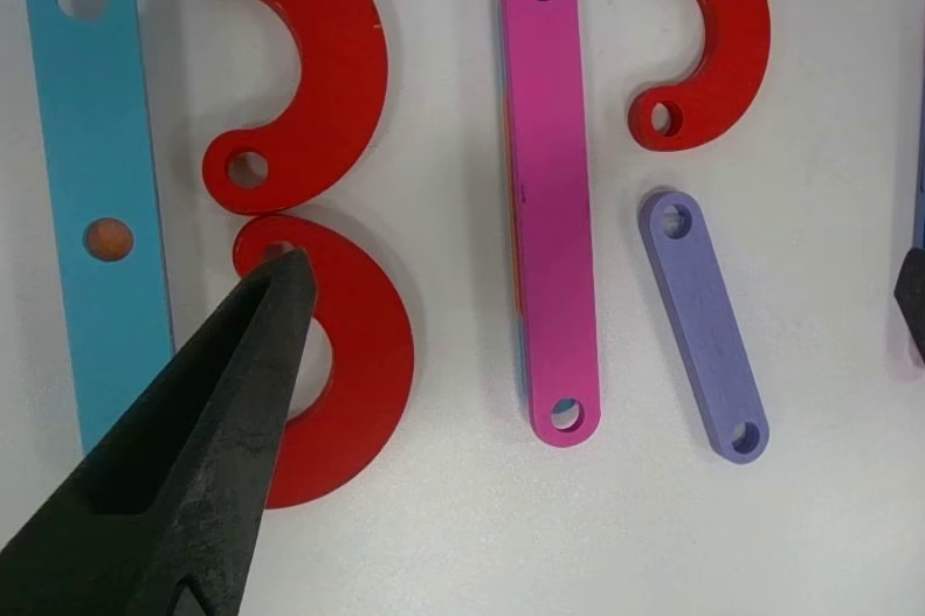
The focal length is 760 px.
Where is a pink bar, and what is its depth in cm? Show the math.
Location: (542, 22)
Opposite edges: (512, 198), (589, 193)
Apparent span = √((589 - 512)² + (198 - 193)²) = 77 px
Actual span ≈ 2.1 cm
Distance = focal length · actual span / apparent span = 760 · 2.1 / 77 = 20.7 cm
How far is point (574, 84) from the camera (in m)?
0.200
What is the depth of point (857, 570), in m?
0.262
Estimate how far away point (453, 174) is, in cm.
19.8
